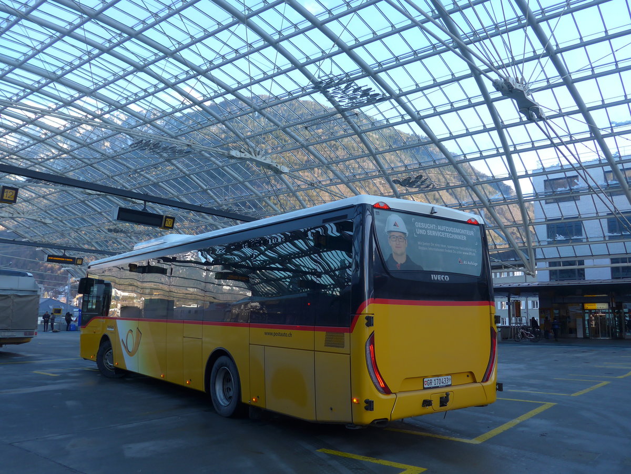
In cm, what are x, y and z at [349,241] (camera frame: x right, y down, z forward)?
(44, 6, 657)

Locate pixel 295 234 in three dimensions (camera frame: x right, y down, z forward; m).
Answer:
(-0.29, -0.03, 7.55)

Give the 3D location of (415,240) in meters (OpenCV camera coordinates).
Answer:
(1.33, 0.05, 6.93)

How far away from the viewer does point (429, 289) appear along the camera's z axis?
6.88 m

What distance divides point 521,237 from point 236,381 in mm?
30862

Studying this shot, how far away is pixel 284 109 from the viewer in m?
30.6

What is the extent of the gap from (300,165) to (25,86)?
1750 cm

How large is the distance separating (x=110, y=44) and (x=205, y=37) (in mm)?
5428

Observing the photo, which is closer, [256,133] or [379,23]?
[379,23]

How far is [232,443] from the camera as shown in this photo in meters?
7.03

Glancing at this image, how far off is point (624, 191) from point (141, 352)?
26.7m

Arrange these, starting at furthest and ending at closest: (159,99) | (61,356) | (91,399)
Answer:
1. (159,99)
2. (61,356)
3. (91,399)

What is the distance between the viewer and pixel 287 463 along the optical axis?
6.14 m

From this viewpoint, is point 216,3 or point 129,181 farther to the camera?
point 129,181

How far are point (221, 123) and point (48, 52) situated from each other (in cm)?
1006

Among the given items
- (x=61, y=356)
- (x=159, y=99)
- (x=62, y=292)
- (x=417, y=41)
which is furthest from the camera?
(x=62, y=292)

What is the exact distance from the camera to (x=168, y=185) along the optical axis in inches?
1746

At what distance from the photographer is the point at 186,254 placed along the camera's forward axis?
1045 centimetres

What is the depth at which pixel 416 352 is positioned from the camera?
261 inches

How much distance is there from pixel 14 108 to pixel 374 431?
121ft

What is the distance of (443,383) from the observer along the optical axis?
6.88m

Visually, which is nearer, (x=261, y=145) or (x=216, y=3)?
(x=216, y=3)

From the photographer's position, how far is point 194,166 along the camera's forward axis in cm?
3984
